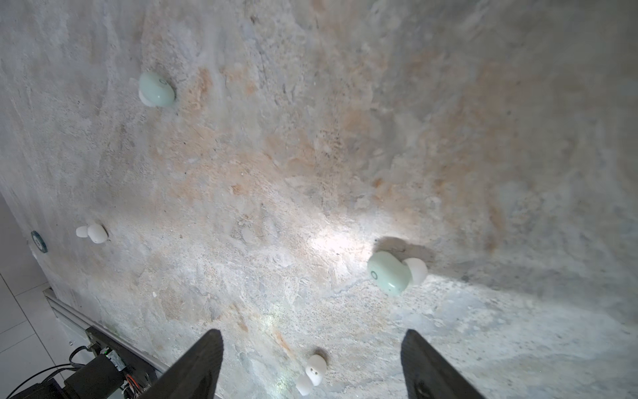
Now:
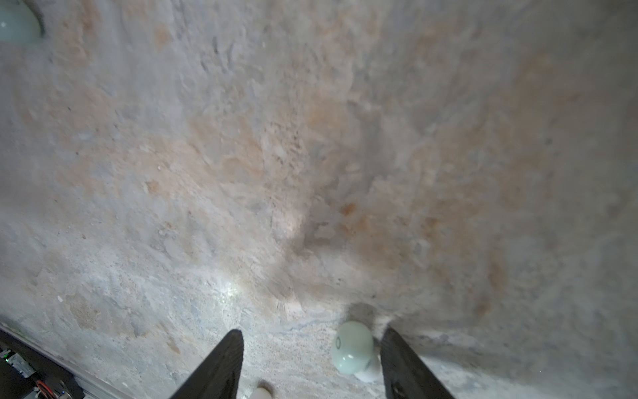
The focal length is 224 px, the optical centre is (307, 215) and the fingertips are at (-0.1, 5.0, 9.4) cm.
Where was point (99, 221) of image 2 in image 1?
[194, 222]
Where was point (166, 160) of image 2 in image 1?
[247, 167]
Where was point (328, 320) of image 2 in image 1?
[369, 278]
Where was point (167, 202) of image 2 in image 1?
[246, 198]
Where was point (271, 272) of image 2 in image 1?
[322, 243]
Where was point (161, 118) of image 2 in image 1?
[246, 139]
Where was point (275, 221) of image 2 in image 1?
[325, 200]
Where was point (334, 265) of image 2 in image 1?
[371, 229]
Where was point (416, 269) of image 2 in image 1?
[433, 222]
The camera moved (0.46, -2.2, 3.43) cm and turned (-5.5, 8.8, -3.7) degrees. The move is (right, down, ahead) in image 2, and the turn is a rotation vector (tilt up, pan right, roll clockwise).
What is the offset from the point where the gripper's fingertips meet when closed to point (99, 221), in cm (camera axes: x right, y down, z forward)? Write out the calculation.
In image 1: (194, 222)
Lens distortion: small
Without the rotation = (194, 222) rotated by (5.5, -8.8, 3.7) degrees = (147, 191)
Shift in x = 147 - 99 = 48 px
Pixels from centre = 147 - 307 = -160 px
Depth = (focal length * move right - pixels from centre * move ahead) / shift = (224 * 0.46 - (-160) * 3.43) / 48 = (103.04 - (-548.8)) / 48 = 651.84 / 48 = 13.6 cm
Right of the camera = (x - centre x) * depth / focal length = (99 - 307) * 13.6 / 224 = -12.6 cm
Down from the camera = (y - centre y) * depth / focal length = (221 - 215) * 13.6 / 224 = 0.4 cm
From the fingertips = (right, down, depth) - fingertips = (-12.6, 0.4, 13.6) - (-0.1, 5.0, 9.4) = (-12.5, -4.6, 4.2) cm
Between the fingers? no
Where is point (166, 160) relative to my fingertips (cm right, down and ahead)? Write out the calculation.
In image 1: (247, 167)
Lens distortion: small
Without the rotation = (247, 167) rotated by (5.5, -8.8, 3.7) degrees = (210, 135)
Shift in x = 210 - 166 = 44 px
Pixels from centre = 210 - 307 = -97 px
Depth = (focal length * move right - pixels from centre * move ahead) / shift = (224 * 0.46 - (-97) * 3.43) / 44 = (103.04 - (-332.71)) / 44 = 435.75 / 44 = 9.9 cm
Right of the camera = (x - centre x) * depth / focal length = (166 - 307) * 9.9 / 224 = -6.2 cm
Down from the camera = (y - centre y) * depth / focal length = (160 - 215) * 9.9 / 224 = -2.4 cm
From the fingertips = (right, down, depth) - fingertips = (-6.2, -2.4, 9.9) - (-0.1, 5.0, 9.4) = (-6.1, -7.4, 0.5) cm
Between the fingers? no
